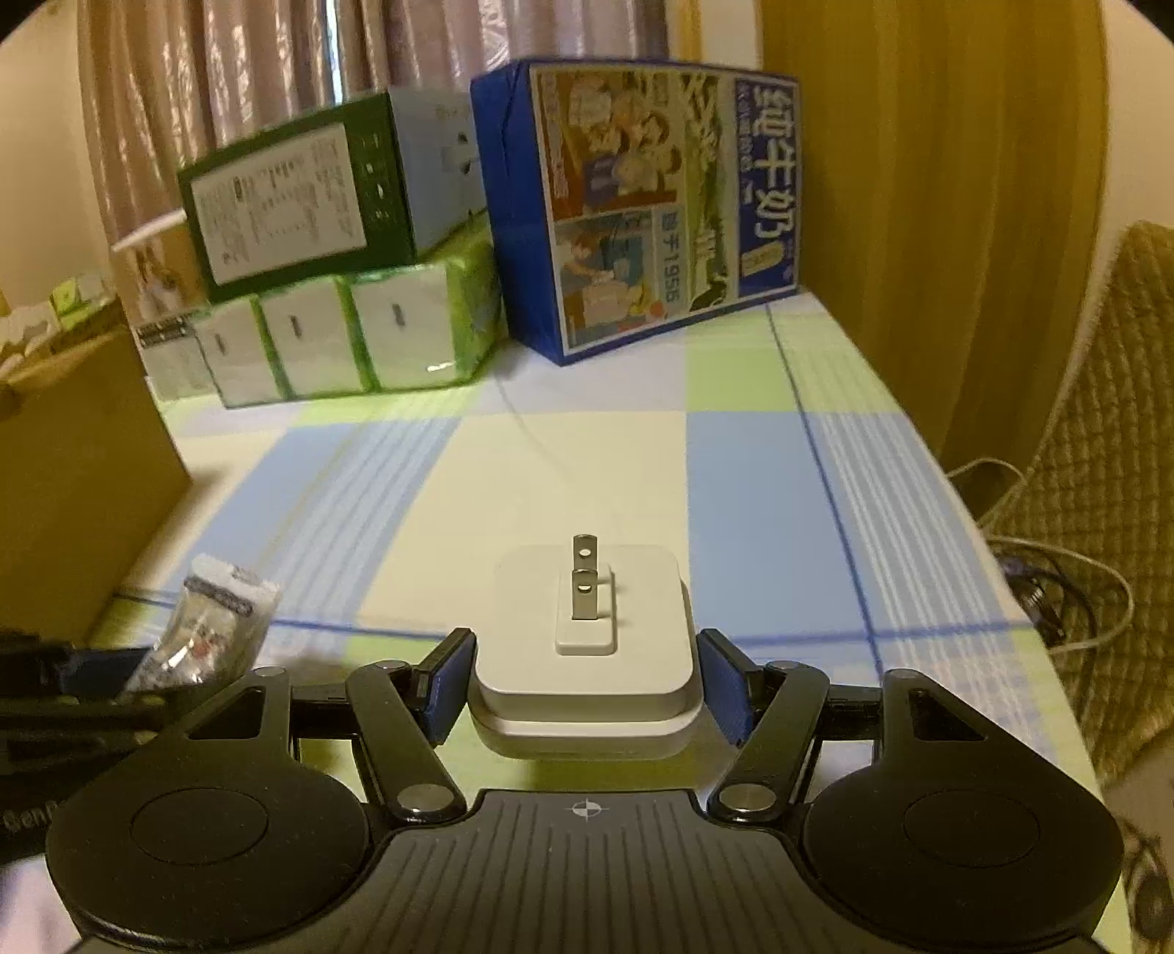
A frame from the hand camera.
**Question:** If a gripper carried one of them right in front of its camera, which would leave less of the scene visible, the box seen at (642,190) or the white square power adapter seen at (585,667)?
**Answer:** the box

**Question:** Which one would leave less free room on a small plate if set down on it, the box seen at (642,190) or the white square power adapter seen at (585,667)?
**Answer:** the box

